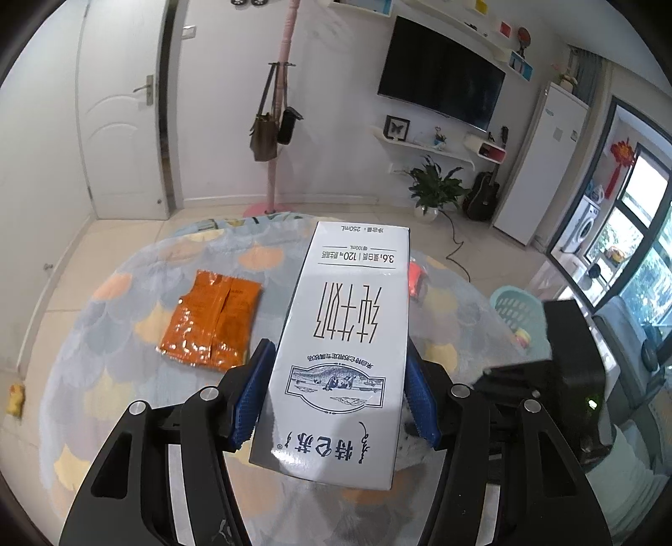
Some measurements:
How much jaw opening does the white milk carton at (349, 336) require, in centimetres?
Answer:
About 5.2 cm.
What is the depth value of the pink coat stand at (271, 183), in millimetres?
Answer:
Maybe 1447 mm.
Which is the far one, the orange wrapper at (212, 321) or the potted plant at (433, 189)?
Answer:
The potted plant is further.
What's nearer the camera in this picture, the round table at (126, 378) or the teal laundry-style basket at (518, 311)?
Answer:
The round table is nearer the lens.
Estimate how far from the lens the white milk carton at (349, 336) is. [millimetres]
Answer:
Close to 101 mm.
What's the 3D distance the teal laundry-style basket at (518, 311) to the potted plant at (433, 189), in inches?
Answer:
I get 53.3 in.
